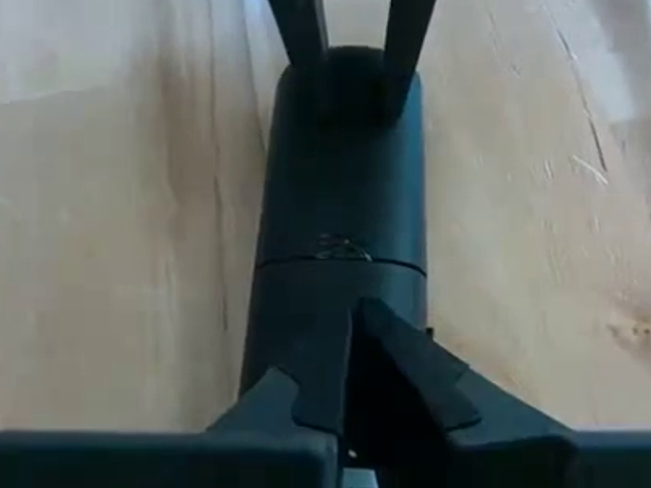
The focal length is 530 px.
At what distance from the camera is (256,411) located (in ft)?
0.20

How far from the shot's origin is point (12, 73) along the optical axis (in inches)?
5.99

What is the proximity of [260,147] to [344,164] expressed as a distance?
1.23 inches

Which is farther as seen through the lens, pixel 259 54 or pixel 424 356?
pixel 259 54

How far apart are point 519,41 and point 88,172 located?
12.7 centimetres

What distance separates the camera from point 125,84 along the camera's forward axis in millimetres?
150

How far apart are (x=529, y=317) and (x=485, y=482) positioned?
7.9 cm

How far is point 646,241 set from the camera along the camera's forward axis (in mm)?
128

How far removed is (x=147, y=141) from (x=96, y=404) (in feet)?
0.23

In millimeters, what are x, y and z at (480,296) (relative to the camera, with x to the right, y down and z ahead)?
(36, 12, 123)

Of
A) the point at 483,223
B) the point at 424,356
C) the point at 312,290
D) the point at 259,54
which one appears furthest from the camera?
the point at 259,54

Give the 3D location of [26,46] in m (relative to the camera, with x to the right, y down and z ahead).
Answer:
(-0.091, -0.060, 0.156)

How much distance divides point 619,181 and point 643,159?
0.01m

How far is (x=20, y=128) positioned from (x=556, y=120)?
14.8 centimetres

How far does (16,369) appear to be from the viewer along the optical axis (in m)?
0.12

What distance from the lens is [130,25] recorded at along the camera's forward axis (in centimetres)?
15.8

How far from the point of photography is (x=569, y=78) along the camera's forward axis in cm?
14.7

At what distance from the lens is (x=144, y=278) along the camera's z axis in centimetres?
12.7

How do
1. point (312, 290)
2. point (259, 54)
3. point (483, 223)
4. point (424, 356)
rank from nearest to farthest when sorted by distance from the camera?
point (424, 356), point (312, 290), point (483, 223), point (259, 54)

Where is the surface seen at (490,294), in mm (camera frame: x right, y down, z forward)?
(38, 12, 124)

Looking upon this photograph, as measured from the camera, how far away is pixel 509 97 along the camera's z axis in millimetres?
145

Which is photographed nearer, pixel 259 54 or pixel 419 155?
pixel 419 155

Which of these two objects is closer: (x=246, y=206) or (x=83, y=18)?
(x=246, y=206)
